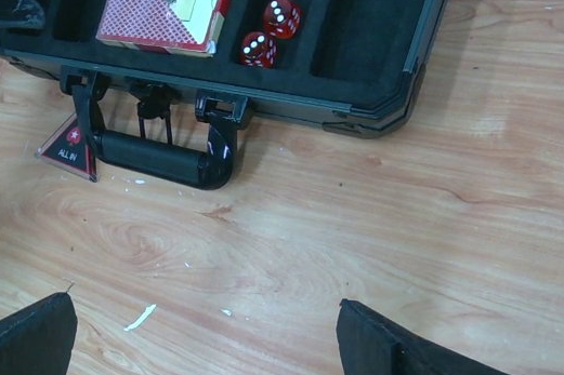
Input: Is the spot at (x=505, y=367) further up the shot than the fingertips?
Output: no
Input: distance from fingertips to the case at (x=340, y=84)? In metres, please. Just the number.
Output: 0.170
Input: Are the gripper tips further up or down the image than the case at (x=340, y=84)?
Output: down
